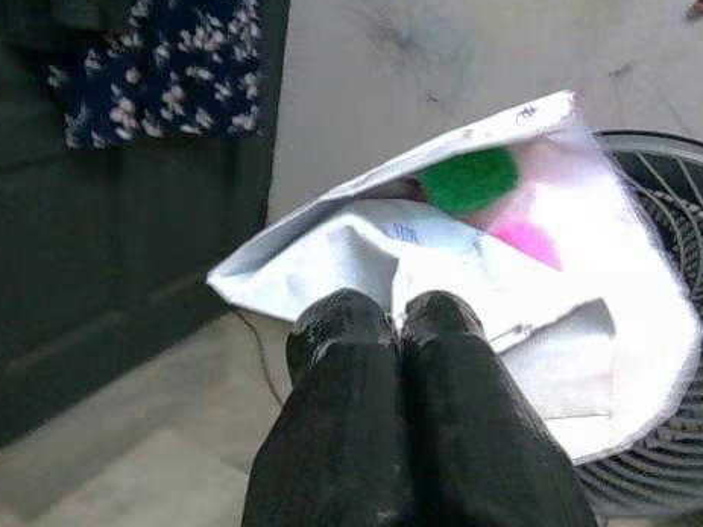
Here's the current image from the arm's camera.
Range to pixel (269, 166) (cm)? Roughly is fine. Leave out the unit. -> 133
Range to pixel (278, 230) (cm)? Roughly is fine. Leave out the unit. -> 13
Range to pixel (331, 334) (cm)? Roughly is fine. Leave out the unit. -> 8
